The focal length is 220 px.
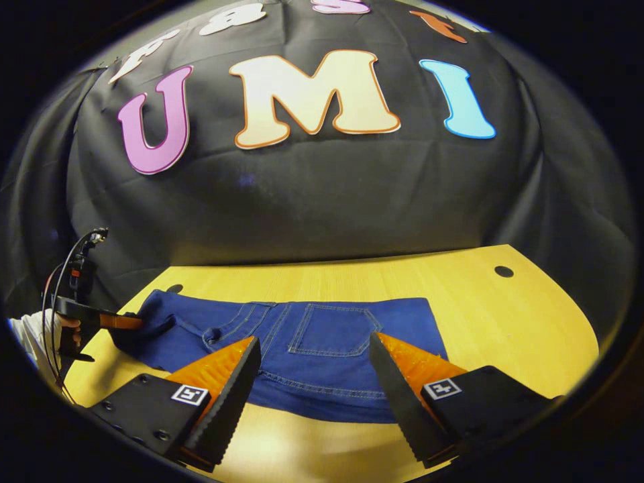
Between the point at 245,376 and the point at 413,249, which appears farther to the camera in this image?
the point at 413,249

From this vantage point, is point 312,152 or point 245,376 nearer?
point 245,376

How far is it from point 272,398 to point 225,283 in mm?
425

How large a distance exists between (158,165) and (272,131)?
12.97 inches

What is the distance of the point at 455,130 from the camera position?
384mm

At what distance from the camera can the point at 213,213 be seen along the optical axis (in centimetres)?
50.8

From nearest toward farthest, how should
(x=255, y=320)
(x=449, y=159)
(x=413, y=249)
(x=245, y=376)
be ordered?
(x=245, y=376), (x=255, y=320), (x=449, y=159), (x=413, y=249)

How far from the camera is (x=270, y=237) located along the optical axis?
0.548 metres

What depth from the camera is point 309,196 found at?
0.484 meters

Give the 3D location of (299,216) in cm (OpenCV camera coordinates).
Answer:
(-5.4, -6.9, 51.1)

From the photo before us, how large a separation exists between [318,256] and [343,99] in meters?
0.458

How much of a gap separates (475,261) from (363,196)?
0.368m

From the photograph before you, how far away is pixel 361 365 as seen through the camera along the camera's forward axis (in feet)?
0.740

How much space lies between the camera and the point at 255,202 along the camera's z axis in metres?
0.493

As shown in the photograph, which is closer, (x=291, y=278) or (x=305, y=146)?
(x=305, y=146)

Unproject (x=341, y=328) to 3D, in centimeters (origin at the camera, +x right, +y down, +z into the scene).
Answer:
(3.1, 15.0, 30.1)

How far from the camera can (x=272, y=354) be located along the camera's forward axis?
256 millimetres

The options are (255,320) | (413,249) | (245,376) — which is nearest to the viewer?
(245,376)

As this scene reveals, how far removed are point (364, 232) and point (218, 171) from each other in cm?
39.9

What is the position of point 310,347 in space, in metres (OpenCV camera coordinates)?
(-0.015, 0.169, 0.267)

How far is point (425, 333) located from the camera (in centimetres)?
25.9

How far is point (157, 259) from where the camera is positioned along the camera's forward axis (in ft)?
1.977

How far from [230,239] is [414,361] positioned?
558 millimetres
